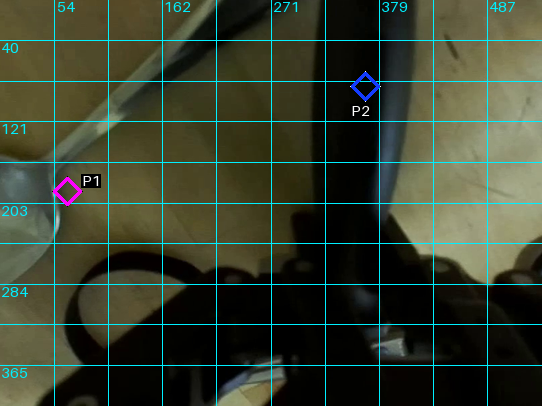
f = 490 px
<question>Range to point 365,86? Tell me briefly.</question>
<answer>Point 365,86 appears at a camera distance of 0.119 meters.</answer>
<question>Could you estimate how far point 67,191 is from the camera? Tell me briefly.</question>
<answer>Point 67,191 lies at roughly 0.165 meters from the camera.</answer>
